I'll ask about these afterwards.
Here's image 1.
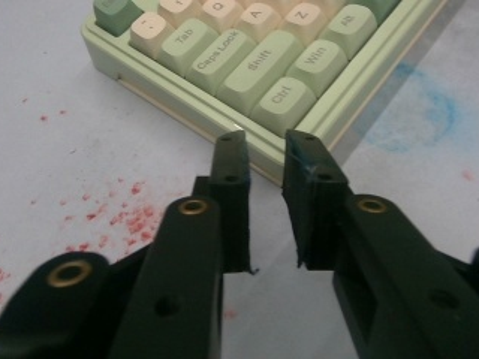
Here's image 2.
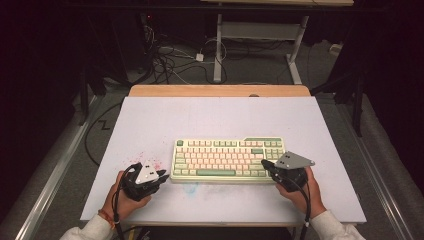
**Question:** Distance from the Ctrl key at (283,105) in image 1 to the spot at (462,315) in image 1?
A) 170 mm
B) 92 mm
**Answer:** B)

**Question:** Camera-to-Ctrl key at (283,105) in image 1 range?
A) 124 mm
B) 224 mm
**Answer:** A)

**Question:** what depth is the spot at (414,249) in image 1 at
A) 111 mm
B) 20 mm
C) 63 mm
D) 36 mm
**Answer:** C)

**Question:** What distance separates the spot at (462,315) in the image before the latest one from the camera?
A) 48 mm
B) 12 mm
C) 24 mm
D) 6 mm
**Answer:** A)

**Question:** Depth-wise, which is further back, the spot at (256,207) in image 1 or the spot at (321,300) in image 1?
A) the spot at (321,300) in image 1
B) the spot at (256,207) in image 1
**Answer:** B)

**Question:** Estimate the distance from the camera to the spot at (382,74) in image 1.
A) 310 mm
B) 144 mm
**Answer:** B)

